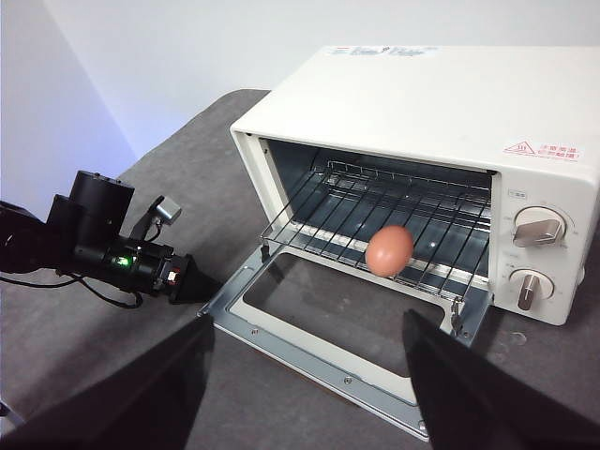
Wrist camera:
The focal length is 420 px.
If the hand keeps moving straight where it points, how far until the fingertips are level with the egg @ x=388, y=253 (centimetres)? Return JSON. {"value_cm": 27.7}
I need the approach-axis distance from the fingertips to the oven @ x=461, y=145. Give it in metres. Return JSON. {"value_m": 0.240}
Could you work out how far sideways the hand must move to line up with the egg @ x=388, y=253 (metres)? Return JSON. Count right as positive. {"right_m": 0.080}
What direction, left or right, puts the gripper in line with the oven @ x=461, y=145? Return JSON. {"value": "right"}
